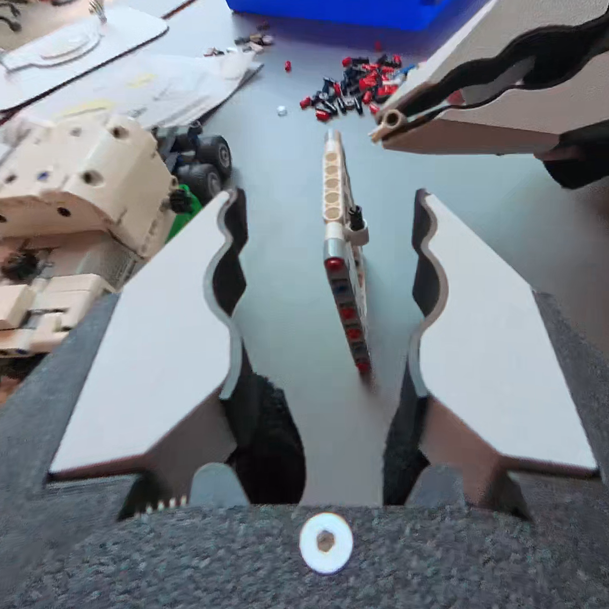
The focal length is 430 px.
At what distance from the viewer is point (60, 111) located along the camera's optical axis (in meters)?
0.393

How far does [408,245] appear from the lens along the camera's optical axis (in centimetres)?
24.6

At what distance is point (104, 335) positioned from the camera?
0.285 feet

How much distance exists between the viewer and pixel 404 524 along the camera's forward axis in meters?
0.055

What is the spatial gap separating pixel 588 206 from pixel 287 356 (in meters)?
0.189

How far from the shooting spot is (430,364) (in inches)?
3.06

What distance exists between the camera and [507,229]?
0.236m

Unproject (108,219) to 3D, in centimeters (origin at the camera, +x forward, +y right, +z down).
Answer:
(19.0, -8.4, -3.9)

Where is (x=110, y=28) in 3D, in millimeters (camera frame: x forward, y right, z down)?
(533, -250, -362)

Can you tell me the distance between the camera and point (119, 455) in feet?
0.224

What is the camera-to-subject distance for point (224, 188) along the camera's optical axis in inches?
12.33

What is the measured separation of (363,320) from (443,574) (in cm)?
14.4

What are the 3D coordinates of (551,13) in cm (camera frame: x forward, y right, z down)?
(14.2, 9.3, -11.0)

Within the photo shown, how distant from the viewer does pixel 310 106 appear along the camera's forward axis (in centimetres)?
34.6
